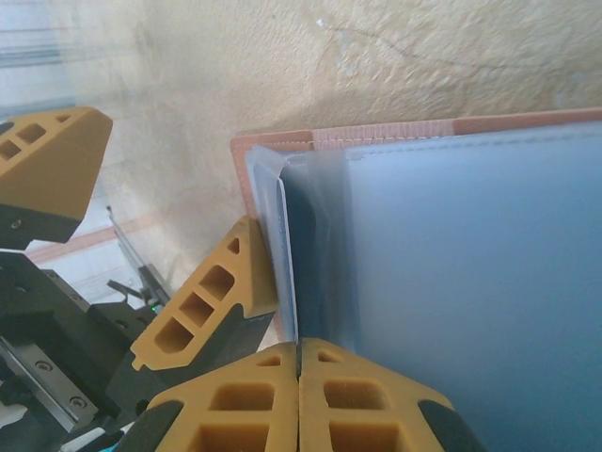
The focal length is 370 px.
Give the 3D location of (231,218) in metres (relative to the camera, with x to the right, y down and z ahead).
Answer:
(-0.033, -0.002, 0.185)

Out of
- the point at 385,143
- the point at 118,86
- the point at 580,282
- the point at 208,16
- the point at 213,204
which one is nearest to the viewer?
the point at 580,282

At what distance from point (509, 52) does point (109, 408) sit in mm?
162

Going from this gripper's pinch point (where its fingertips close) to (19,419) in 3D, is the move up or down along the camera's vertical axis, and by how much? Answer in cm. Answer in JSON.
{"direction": "down", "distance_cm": 3.7}

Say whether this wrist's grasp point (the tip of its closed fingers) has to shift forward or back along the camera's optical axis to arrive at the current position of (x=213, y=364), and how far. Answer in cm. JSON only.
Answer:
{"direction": "forward", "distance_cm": 2.8}

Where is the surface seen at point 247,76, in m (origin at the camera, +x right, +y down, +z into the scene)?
(-0.018, -0.051, 0.128)

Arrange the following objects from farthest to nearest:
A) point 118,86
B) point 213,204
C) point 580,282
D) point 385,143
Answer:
point 118,86, point 213,204, point 385,143, point 580,282

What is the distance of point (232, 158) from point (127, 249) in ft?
1.679

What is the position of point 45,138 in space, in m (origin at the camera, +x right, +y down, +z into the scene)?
(-0.113, -0.038, 0.163)

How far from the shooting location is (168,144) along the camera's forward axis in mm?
229

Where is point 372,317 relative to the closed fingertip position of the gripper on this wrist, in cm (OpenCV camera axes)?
(2.0, -0.8, 0.7)

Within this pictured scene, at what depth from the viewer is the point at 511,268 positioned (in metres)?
0.069

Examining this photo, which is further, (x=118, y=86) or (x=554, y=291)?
(x=118, y=86)

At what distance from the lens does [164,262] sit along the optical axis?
37.5 cm

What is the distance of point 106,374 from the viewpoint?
0.143 metres

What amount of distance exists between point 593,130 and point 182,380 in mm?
121

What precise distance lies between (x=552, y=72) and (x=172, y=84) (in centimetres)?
17.6

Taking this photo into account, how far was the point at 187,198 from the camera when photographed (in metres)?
0.233

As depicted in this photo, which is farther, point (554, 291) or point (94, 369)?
point (94, 369)

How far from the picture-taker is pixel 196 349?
121mm

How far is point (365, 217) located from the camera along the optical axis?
9.3cm

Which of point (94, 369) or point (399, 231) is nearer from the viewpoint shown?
point (399, 231)

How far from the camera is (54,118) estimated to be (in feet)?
0.555

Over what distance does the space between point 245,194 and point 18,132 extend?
107 mm

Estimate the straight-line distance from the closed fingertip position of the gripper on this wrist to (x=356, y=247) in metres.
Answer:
0.032

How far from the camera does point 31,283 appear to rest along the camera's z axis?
0.160 meters
